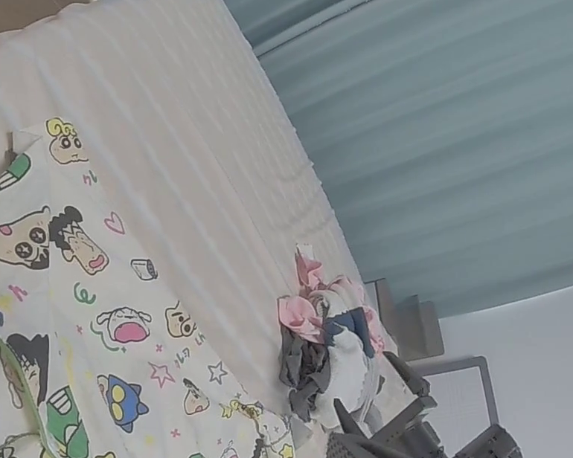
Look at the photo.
The point at (304,157) is farther from the camera than the point at (353,355) by 594 mm.
The camera sees the point at (422,174) at a depth of 1666 mm.
From the lens, the point at (362,407) is about 729 mm away.
Comparing the point at (436,82) and the point at (178,438), the more distant object is the point at (436,82).
The distance separating the point at (304,157) and the point at (362,407) is roughly 773 mm.
Measured from the camera, the point at (353,294) is 805 mm away.
